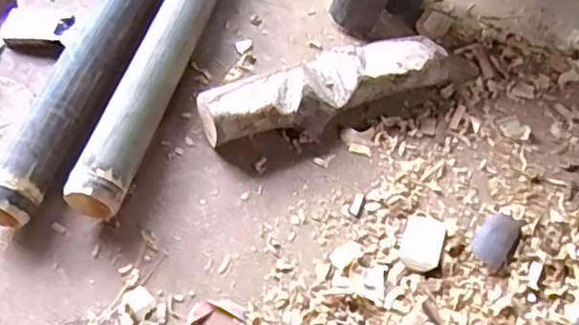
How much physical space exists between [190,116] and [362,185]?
24.8cm

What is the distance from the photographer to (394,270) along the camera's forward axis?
683 millimetres

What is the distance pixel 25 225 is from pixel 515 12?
0.75 meters

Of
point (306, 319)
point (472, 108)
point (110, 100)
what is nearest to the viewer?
point (306, 319)

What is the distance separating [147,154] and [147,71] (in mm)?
104

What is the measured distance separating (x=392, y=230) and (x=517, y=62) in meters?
0.33

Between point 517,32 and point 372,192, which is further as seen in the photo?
point 517,32

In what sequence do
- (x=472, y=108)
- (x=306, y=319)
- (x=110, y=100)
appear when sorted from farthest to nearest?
1. (x=472, y=108)
2. (x=110, y=100)
3. (x=306, y=319)

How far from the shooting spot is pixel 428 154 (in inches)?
30.32

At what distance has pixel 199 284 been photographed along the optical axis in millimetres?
669

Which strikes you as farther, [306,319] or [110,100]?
[110,100]

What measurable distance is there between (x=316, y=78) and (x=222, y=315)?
12.73 inches

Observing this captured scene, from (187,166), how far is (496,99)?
425 mm

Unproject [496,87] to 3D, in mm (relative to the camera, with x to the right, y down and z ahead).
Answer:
(286, -104, 825)

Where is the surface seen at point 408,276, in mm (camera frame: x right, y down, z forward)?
(135, 130, 680)

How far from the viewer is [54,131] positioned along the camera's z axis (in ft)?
2.31

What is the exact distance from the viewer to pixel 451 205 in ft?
2.40

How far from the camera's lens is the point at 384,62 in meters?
0.77

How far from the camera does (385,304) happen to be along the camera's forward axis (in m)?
0.66

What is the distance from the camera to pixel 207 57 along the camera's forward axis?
846 millimetres

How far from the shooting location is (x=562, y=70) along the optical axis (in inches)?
33.06

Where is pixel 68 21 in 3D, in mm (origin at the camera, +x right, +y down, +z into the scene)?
(-319, -203, 863)

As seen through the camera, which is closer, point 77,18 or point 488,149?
point 488,149
